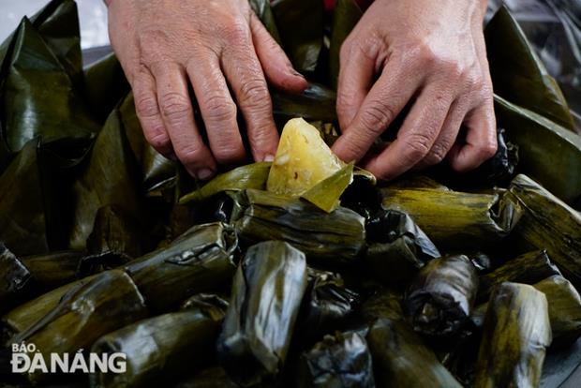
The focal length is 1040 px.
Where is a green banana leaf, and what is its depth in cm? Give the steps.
Pixel: (106, 182)
Endpoints: (84, 248), (118, 112)
Size in pixels = √((118 − 84)² + (248 − 112)²) = 140 px
True size ≈ 10.8 cm
Distance from the camera = focal length × true size / size in pixels = 1040 × 10.8 / 140 = 80.2 cm
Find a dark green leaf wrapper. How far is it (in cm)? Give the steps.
Pixel: (454, 216)
Endpoints: (383, 201), (512, 228)
Size in pixels = √((512 − 383)² + (228 − 201)²) = 132 px
True size ≈ 8.8 cm
Distance from the camera = focal length × true size / size in pixels = 1040 × 8.8 / 132 = 69.3 cm
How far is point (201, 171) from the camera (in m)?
0.770
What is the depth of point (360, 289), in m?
0.669
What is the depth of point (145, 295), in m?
0.624
